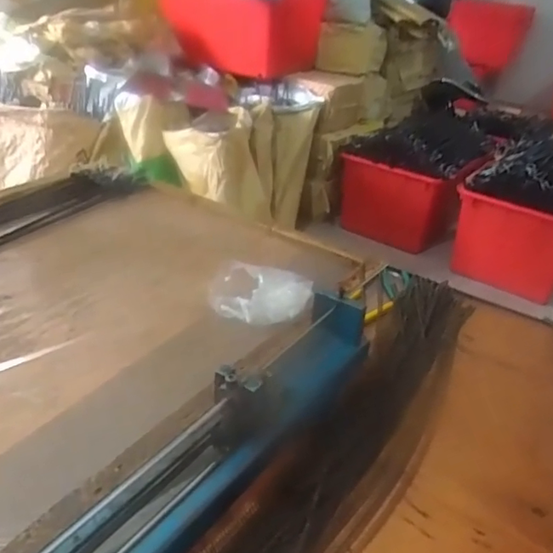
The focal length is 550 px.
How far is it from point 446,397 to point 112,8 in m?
2.322

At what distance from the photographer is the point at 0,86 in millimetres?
2348

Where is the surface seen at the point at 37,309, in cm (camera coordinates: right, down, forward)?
(-39.4, 5.4, 90.1)

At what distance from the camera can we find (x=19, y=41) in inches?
89.61

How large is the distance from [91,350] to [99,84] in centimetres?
175.7

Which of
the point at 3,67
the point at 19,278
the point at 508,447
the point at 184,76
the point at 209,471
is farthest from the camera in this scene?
the point at 184,76

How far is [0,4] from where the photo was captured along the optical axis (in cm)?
230.8

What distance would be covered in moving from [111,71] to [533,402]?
86.02 inches

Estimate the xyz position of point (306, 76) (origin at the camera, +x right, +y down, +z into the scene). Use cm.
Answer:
(14.1, -94.5, 265.1)

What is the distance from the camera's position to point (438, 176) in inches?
92.95

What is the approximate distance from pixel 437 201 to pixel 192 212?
61.65 inches

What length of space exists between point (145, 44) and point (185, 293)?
200.6cm

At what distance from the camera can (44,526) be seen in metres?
0.551

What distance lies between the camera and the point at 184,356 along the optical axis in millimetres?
820

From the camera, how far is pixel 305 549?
55.2cm

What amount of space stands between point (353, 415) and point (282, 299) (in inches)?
11.52

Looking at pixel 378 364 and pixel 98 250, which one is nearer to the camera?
pixel 378 364

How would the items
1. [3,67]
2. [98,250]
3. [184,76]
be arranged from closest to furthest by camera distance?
[98,250]
[3,67]
[184,76]

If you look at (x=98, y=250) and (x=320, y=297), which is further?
(x=98, y=250)

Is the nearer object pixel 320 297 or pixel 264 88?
pixel 320 297

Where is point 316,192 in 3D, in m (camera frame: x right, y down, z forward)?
(0.203, -0.433, 2.887)

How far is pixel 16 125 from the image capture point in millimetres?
2069

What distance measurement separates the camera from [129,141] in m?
2.107
